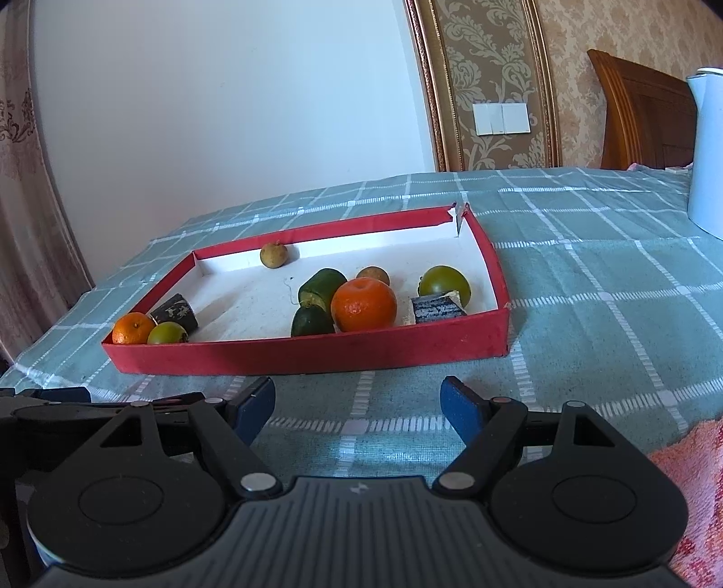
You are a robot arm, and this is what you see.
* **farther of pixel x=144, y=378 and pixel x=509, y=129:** pixel x=509, y=129
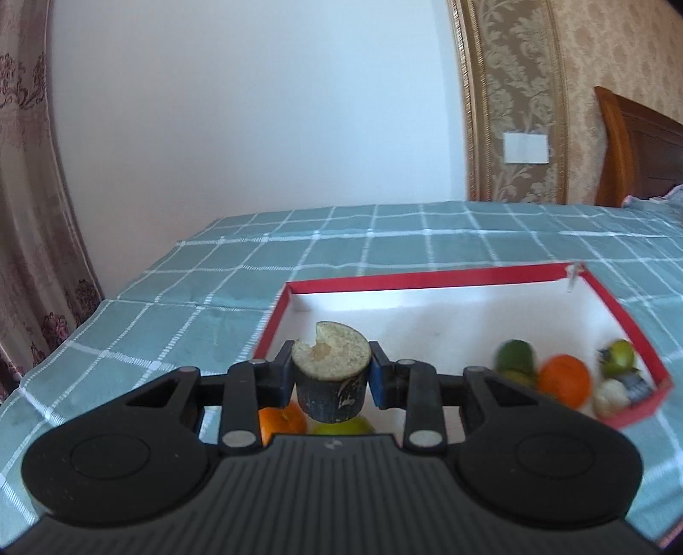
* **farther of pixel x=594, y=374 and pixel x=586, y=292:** pixel x=586, y=292
